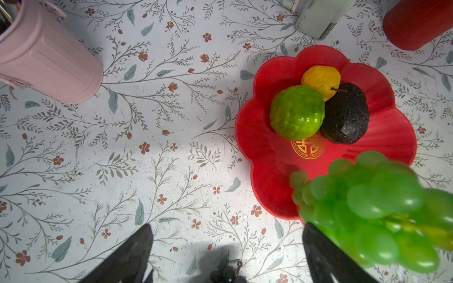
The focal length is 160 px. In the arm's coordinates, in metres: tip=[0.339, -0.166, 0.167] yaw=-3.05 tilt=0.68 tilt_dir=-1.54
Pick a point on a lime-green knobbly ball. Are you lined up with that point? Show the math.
Lime-green knobbly ball: at (298, 112)
Spot straight below the gripper: (219, 199)
Offset right in the image ≈ 0.098 m
Offset up in the image ≈ 0.106 m
Image right, in the arm's axes = (cos(yaw), sin(yaw)) = (cos(-3.05), sin(-3.05)) = (-0.996, -0.091)
Image up, in the arm's axes = (-sin(yaw), cos(yaw)) = (0.091, -0.996)
Move = offset right × image right + offset up × image up = 0.098 × (-0.996, -0.091) + 0.106 × (0.091, -0.996) = (-0.088, -0.114) m
Target = tip + move = (0.339, -0.166) + (-0.088, -0.114) = (0.251, -0.280) m
Distance to move = √((-0.088)² + (-0.114)²) = 0.144 m
Lined up (within 0.02 m)? 0.144 ≥ 0.02, so no
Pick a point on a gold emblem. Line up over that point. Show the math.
Gold emblem: at (309, 147)
Spot straight below the gripper: (219, 199)
Offset right in the image ≈ 0.149 m
Offset up in the image ≈ 0.076 m
Image right, in the arm's axes = (cos(yaw), sin(yaw)) = (cos(-3.05), sin(-3.05)) = (-0.996, -0.091)
Image up, in the arm's axes = (-sin(yaw), cos(yaw)) = (0.091, -0.996)
Move = offset right × image right + offset up × image up = 0.149 × (-0.996, -0.091) + 0.076 × (0.091, -0.996) = (-0.141, -0.089) m
Target = tip + move = (0.339, -0.166) + (-0.141, -0.089) = (0.198, -0.255) m
Distance to move = √((-0.141)² + (-0.089)²) = 0.167 m
Already lined up (within 0.02 m)? 0.167 ≥ 0.02, so no
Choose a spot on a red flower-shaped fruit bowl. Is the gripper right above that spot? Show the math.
Red flower-shaped fruit bowl: at (277, 156)
Spot straight below the gripper: (219, 199)
Offset right in the image ≈ 0.094 m
Offset up in the image ≈ 0.062 m
Image right, in the arm's axes = (cos(yaw), sin(yaw)) = (cos(-3.05), sin(-3.05)) = (-0.996, -0.091)
Image up, in the arm's axes = (-sin(yaw), cos(yaw)) = (0.091, -0.996)
Move = offset right × image right + offset up × image up = 0.094 × (-0.996, -0.091) + 0.062 × (0.091, -0.996) = (-0.088, -0.070) m
Target = tip + move = (0.339, -0.166) + (-0.088, -0.070) = (0.251, -0.236) m
Distance to move = √((-0.088)² + (-0.070)²) = 0.112 m
Lined up (within 0.02 m)? 0.112 ≥ 0.02, so no
